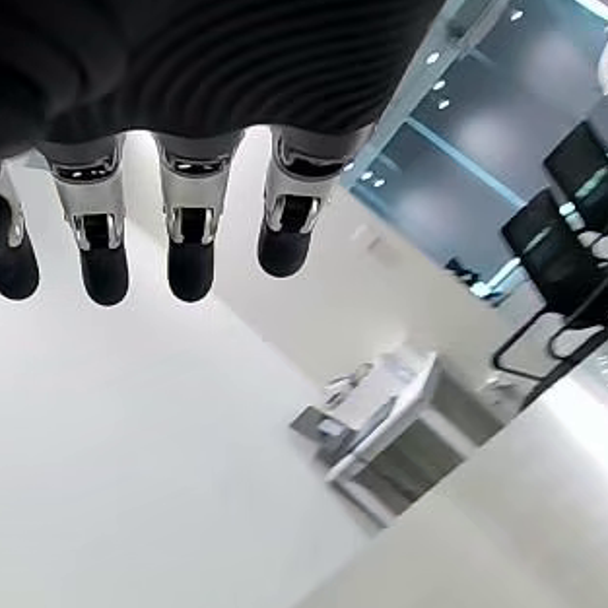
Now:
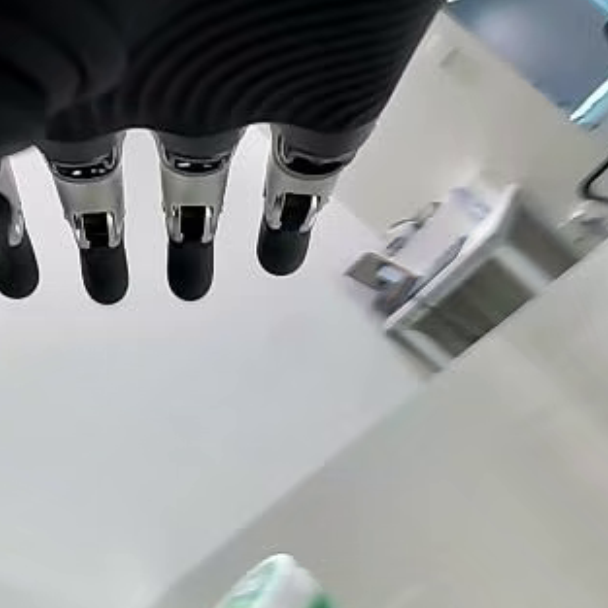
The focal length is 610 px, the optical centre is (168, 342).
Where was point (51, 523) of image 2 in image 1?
out of view
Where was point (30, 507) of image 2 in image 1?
out of view
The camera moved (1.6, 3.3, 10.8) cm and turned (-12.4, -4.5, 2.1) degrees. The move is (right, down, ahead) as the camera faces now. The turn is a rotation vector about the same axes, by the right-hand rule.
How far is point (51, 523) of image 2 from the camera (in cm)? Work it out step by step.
Same point in image 1: out of view, so can't triangulate
Estimated depth ≈ 91.3 cm
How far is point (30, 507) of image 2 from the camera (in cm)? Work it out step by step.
Same point in image 1: out of view, so can't triangulate
Estimated depth ≈ 91.1 cm
